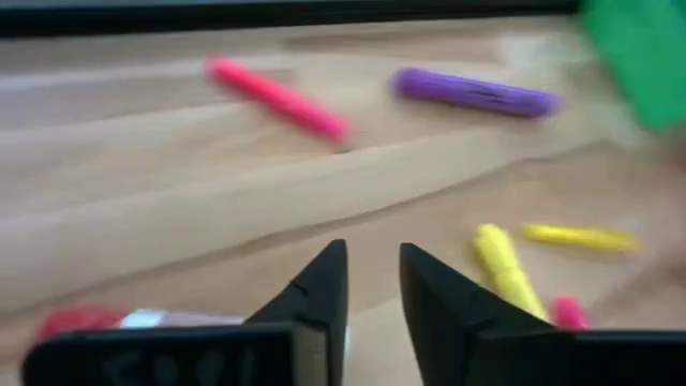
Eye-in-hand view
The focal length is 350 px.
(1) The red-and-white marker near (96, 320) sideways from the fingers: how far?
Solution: Something like 0.113 m to the left.
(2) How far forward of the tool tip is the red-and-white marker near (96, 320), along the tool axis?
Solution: Close to 0.019 m.
